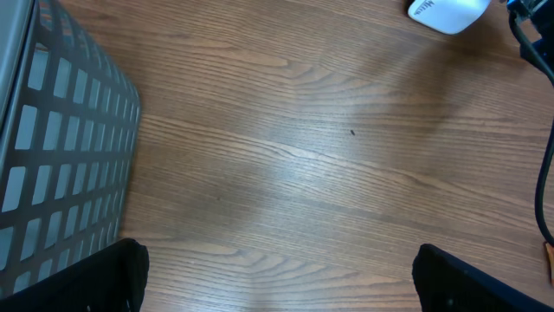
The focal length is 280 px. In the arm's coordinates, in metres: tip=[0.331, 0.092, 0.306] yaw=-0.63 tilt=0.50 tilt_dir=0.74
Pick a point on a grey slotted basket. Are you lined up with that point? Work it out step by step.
Grey slotted basket: at (70, 113)
Where the gripper would land: (255, 187)
Offset right in the picture ≈ -0.143 m
Offset up in the picture ≈ 0.069 m
Picture right, in the arm's axes = (cos(yaw), sin(yaw)) = (cos(-0.63), sin(-0.63)) = (0.808, -0.589)
Picture up, in the arm's axes = (-sin(yaw), cos(yaw)) = (0.589, 0.808)
Move = offset right · picture right + offset up · picture up = -0.143 · (0.808, -0.589) + 0.069 · (0.589, 0.808) = (-0.075, 0.140) m
Goal = tip + move = (0.331, 0.092) + (-0.075, 0.140) = (0.256, 0.232) m
Distance to move = √((-0.075)² + 0.140²) = 0.159 m
Lined up (within 0.02 m)? 0.159 ≥ 0.02, so no
